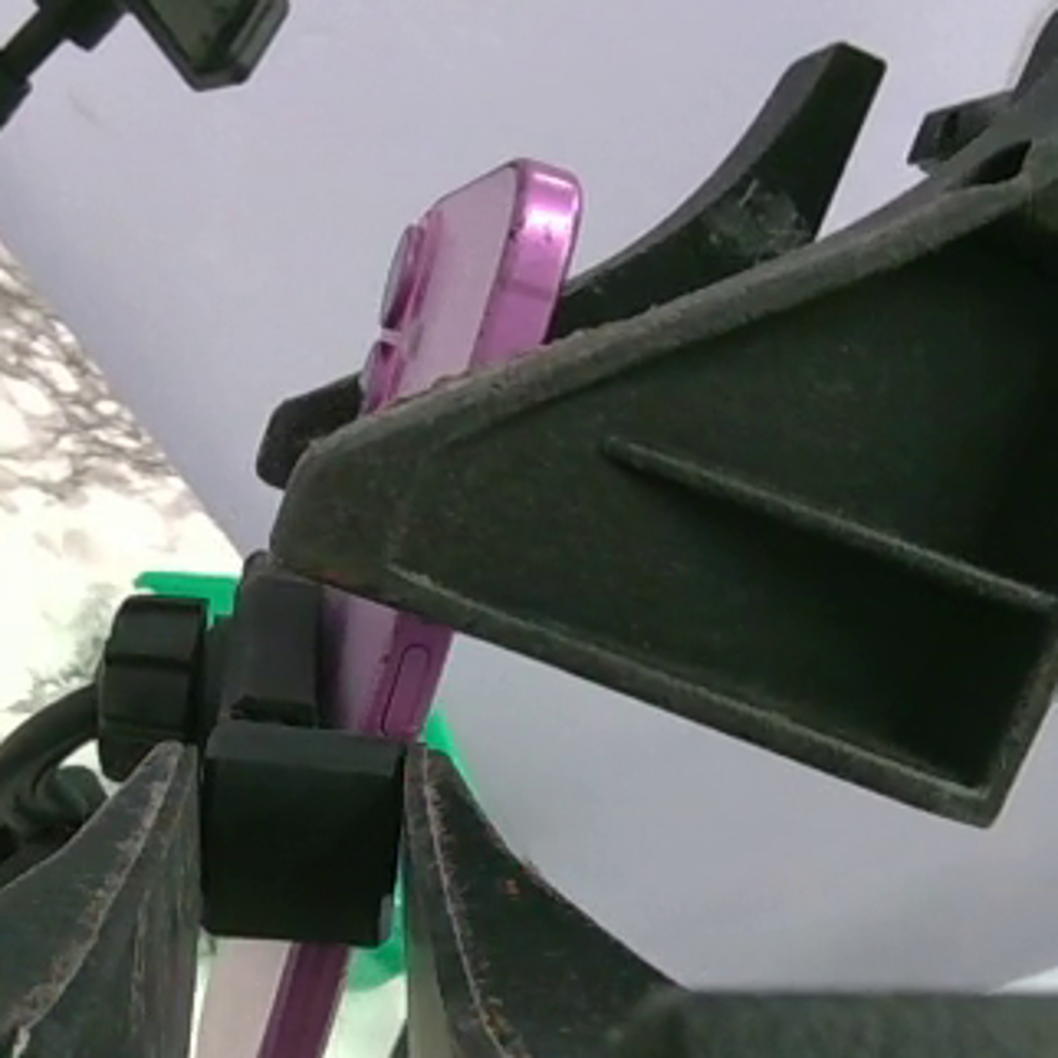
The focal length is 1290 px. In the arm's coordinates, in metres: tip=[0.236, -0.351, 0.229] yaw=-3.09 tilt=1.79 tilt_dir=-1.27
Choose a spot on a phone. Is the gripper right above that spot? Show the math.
Phone: at (484, 261)
Where the gripper would land: (301, 777)
Offset right in the image ≈ -0.025 m, after correcting for the viewing angle (in raw pixels, the point is right of the landing spot)
Offset up in the image ≈ 0.027 m
Image right, in the arm's axes = (cos(yaw), sin(yaw)) = (cos(-3.09), sin(-3.09)) = (-0.999, -0.052)
Image up, in the arm's axes = (-sin(yaw), cos(yaw)) = (0.052, -0.999)
Move = offset right · image right + offset up · image up = -0.025 · (-0.999, -0.052) + 0.027 · (0.052, -0.999) = (0.026, -0.026) m
Target = tip + move = (0.236, -0.351) + (0.026, -0.026) = (0.262, -0.377) m
Length of the move = √(0.026² + (-0.026)²) = 0.037 m
Lined up (within 0.02 m)? 0.037 ≥ 0.02, so no
